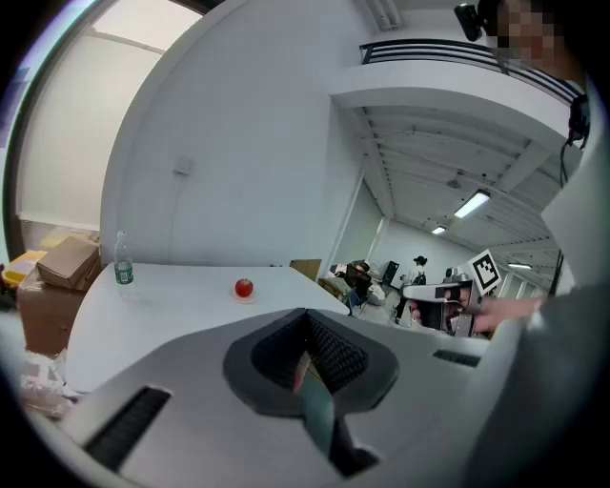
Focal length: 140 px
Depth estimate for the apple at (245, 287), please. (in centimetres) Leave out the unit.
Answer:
57.1
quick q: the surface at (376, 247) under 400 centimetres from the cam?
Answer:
Nope.
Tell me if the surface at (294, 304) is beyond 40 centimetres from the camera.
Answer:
Yep.
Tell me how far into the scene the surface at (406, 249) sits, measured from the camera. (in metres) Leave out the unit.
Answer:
4.861
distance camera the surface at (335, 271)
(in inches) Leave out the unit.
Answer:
125.1
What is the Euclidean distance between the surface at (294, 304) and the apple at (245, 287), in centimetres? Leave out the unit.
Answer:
25.4
